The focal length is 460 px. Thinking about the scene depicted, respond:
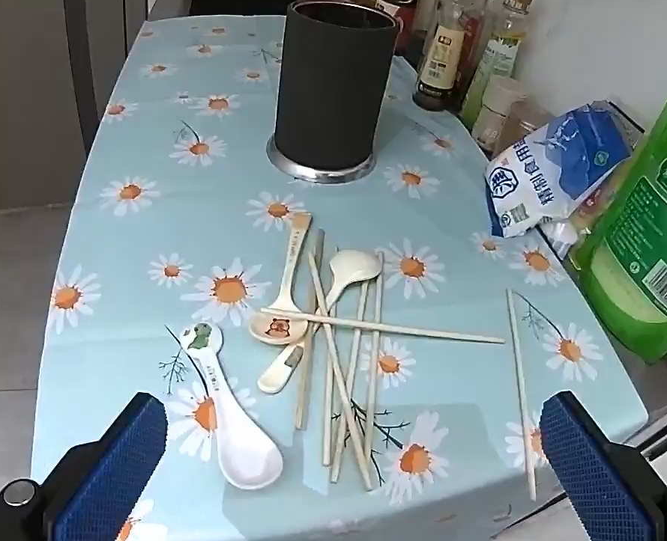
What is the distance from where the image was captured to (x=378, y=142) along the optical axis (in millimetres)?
536

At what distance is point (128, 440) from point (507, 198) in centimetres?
44.5

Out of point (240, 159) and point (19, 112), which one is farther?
point (19, 112)

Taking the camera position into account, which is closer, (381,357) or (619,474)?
(619,474)

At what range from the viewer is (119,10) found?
113.4 centimetres

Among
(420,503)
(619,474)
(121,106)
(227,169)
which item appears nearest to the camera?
(619,474)

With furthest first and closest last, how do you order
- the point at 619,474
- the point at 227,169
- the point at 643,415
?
the point at 227,169
the point at 643,415
the point at 619,474

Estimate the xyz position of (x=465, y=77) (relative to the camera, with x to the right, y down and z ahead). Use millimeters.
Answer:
(182, -272, 592)

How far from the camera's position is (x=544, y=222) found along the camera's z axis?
0.45 m

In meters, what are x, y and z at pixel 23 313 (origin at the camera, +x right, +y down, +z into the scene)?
(-1.038, 0.144, 1.293)

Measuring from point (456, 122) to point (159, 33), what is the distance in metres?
0.55

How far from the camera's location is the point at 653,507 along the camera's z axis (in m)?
0.06

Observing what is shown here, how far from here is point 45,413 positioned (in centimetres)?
26.1

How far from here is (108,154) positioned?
45.7cm

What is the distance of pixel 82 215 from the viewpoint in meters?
0.39

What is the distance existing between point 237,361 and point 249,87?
0.42 meters

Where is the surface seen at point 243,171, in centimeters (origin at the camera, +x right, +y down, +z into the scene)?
(-9.3, -10.1, 46.2)

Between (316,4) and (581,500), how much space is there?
46.7cm

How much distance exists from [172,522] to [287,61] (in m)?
0.39

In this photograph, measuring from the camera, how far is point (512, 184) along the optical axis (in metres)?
0.46

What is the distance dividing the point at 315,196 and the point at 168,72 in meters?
0.35

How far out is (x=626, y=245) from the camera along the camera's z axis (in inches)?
14.14

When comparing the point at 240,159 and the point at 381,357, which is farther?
the point at 240,159
